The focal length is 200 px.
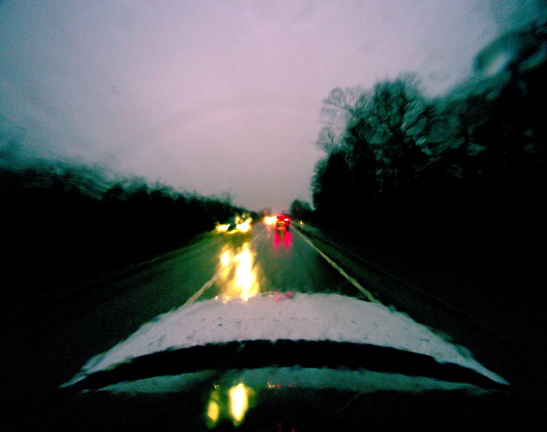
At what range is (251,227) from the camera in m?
16.0

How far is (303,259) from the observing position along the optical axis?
7.25 m

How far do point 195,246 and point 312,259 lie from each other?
7981 millimetres

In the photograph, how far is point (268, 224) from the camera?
71.7 feet

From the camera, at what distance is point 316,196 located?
33.0 m

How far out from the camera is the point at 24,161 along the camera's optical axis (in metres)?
16.2

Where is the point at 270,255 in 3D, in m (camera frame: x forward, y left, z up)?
(7.78, 0.24, -1.54)

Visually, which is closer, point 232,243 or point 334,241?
point 334,241

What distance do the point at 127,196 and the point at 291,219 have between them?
1415cm

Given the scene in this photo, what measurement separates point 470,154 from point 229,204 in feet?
107

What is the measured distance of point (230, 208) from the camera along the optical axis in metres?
37.6

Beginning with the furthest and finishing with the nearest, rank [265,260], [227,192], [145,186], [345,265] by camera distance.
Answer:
1. [227,192]
2. [145,186]
3. [265,260]
4. [345,265]

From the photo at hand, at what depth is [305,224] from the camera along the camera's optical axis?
22.6 m

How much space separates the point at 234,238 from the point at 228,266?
30.8 ft

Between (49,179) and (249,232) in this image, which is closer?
(49,179)

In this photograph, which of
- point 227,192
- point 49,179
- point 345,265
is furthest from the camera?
point 227,192

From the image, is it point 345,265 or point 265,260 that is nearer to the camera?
point 345,265

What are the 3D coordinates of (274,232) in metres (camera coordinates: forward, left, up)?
(21.66, 0.32, -1.90)

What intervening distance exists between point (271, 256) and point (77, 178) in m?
21.9

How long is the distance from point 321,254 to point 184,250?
7.06 m

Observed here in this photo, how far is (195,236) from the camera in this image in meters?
22.1

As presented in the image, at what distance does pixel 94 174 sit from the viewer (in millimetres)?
21755

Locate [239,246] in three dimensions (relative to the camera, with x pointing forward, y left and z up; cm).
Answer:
(1558, 286, -234)
